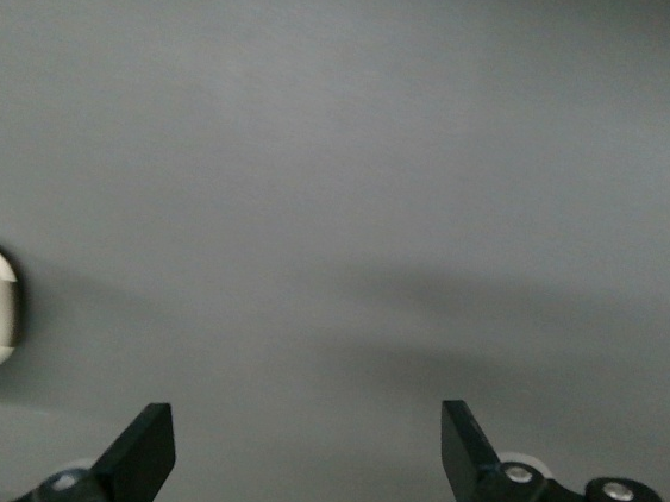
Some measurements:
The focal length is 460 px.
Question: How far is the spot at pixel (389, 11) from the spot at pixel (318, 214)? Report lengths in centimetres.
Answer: In the real scene, the spot at pixel (389, 11) and the spot at pixel (318, 214) are separated by 18.3 cm, point to point.

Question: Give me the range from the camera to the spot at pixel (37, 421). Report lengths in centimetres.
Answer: Relative to the camera, the spot at pixel (37, 421) sits at a depth of 49.0 cm.

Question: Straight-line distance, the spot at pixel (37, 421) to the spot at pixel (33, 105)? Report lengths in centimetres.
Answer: The spot at pixel (37, 421) and the spot at pixel (33, 105) sit about 32.7 cm from each other.

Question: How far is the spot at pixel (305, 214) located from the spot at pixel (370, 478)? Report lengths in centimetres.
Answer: A string stretched from the spot at pixel (305, 214) to the spot at pixel (370, 478) would measure 28.1 cm.

